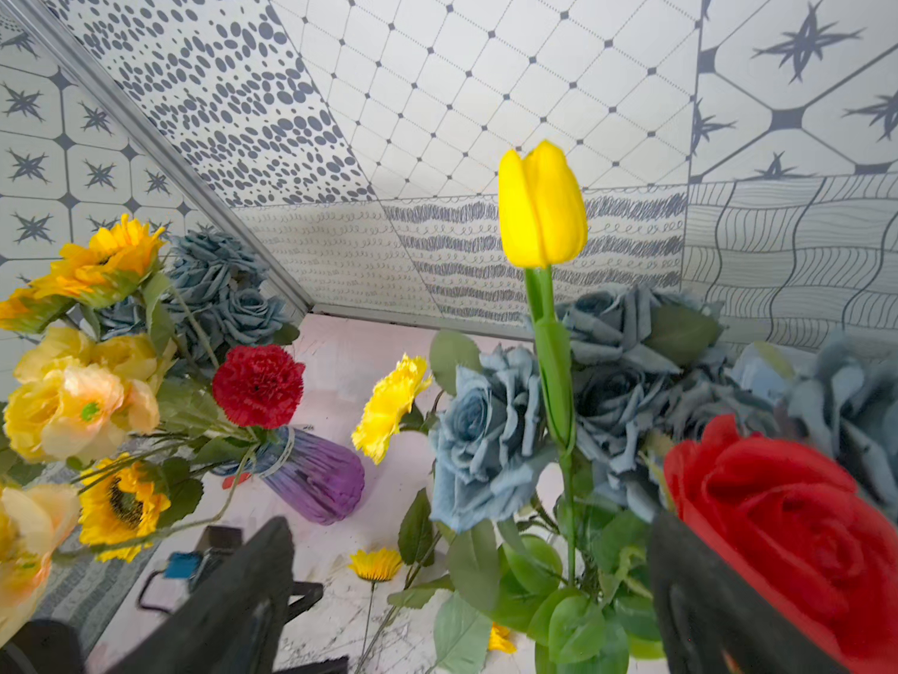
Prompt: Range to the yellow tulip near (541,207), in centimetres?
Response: Depth: 14.7 centimetres.

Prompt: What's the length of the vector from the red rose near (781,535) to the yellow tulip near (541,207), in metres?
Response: Looks like 0.119 metres.

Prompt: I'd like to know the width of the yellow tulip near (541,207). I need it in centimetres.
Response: Best guess: 3.2 centimetres.

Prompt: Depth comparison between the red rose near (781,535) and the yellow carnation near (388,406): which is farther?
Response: The yellow carnation.

